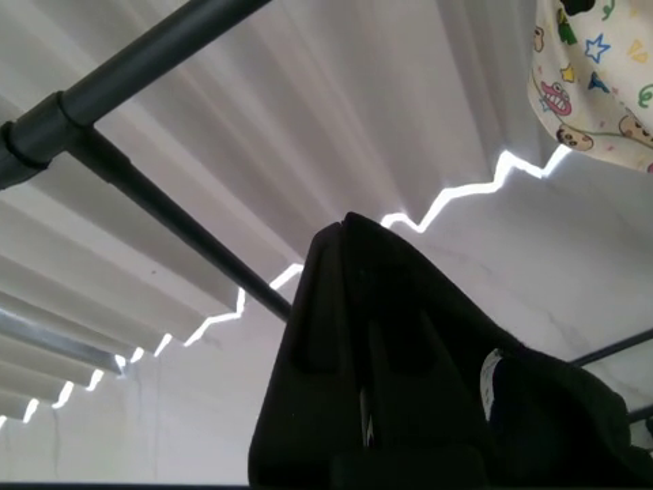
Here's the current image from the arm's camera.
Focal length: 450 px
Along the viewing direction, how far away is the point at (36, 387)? Roughly 165 cm
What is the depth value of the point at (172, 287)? Roughly 143 cm
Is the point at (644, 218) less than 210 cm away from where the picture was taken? Yes
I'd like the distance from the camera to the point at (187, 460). Roughly 137 cm
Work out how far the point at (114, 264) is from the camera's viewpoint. Roughly 126 cm
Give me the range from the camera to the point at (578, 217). Roughly 124 cm
